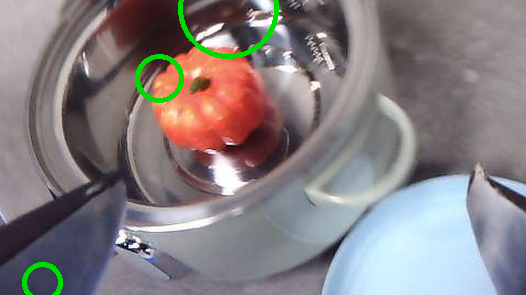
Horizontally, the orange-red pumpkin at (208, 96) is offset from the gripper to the left.
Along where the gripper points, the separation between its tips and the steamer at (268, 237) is 12.0 centimetres.
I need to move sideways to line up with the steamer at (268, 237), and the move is 1.7 centimetres to the left.
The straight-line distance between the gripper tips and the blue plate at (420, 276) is 24.4 centimetres.
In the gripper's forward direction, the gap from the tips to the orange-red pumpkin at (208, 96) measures 19.0 centimetres.
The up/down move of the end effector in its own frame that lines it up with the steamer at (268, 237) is 11.2 centimetres down.
